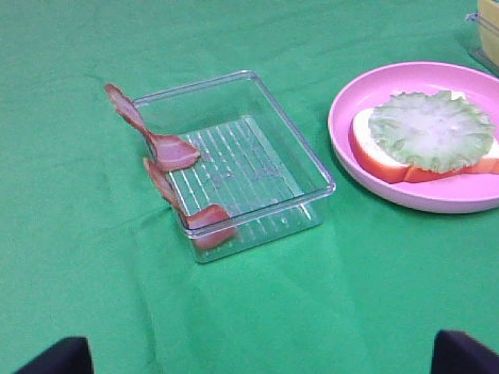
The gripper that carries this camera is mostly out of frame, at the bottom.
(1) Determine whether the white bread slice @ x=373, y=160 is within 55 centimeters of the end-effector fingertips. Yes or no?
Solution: Yes
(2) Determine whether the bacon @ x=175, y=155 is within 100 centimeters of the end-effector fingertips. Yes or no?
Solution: Yes
